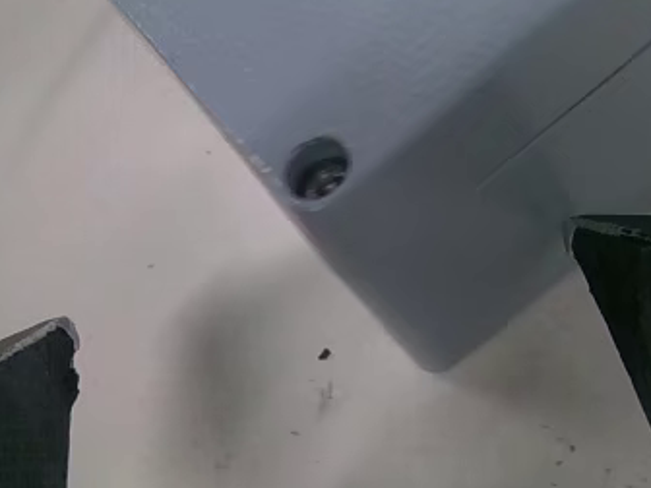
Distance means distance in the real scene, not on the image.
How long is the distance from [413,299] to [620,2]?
39 millimetres

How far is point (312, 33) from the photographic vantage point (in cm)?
7.8

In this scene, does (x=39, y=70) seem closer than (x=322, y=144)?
No

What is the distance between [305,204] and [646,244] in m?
0.040

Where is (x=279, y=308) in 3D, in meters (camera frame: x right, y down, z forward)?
(-0.008, 0.011, 0.129)

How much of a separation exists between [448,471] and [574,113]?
0.054 m

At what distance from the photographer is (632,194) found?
0.357ft

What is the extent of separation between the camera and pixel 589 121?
0.287 feet

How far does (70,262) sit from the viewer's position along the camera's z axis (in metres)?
0.144

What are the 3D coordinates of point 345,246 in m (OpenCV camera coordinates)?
(0.002, 0.000, 0.077)

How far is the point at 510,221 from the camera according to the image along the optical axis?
0.093 metres

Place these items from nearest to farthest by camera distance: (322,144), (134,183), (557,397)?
(322,144), (557,397), (134,183)

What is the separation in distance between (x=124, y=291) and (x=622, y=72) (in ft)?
0.300

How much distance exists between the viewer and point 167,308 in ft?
0.441

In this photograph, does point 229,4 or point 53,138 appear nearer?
point 229,4

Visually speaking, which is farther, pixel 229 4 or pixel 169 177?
pixel 169 177

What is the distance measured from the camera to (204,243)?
0.139 m

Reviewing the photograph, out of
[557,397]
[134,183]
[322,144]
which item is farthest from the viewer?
[134,183]

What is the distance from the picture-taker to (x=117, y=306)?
5.39 inches

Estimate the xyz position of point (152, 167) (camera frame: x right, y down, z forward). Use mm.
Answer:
(-35, -15, 150)

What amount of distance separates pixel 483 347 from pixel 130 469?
0.196 ft

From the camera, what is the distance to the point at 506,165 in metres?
0.083
